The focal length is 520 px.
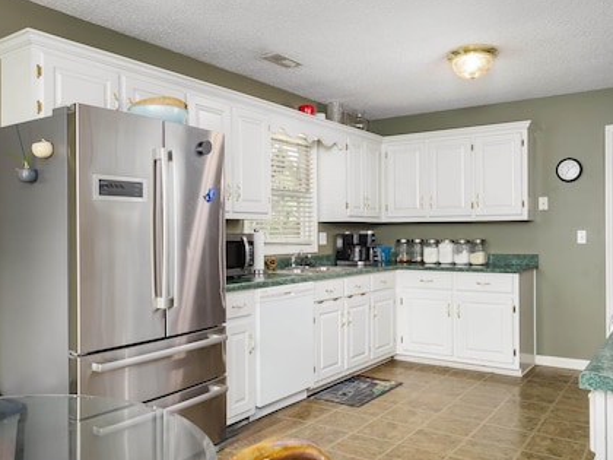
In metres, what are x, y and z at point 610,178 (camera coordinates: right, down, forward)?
(2.62, -0.44, 4.32)

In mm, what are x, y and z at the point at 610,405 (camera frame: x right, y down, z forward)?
(751, 432, 1234)

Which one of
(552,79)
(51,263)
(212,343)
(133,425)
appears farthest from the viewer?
(552,79)

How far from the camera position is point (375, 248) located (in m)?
5.27

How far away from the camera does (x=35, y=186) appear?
2571 millimetres

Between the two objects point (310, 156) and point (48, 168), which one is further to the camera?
point (310, 156)

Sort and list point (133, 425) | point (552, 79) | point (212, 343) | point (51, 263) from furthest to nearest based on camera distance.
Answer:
1. point (552, 79)
2. point (212, 343)
3. point (51, 263)
4. point (133, 425)

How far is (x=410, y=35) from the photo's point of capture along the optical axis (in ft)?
10.8

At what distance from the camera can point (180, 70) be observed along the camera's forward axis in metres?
3.78

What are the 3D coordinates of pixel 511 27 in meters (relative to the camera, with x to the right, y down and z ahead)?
(1.26, -1.24, 3.12)

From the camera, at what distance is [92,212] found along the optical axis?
8.02 feet

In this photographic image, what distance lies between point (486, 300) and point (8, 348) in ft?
11.3

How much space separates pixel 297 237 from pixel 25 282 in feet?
8.19

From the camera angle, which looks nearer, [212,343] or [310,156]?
[212,343]

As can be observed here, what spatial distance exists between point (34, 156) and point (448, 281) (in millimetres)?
3352

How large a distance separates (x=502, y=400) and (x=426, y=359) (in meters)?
1.12

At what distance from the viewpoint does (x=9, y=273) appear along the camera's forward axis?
2.72 metres

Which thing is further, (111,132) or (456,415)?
(456,415)

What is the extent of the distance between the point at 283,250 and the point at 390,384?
1457mm

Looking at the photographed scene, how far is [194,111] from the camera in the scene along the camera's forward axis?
11.2 ft

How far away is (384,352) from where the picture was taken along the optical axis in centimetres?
476

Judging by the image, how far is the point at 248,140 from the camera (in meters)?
3.79

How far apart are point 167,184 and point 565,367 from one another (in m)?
3.82
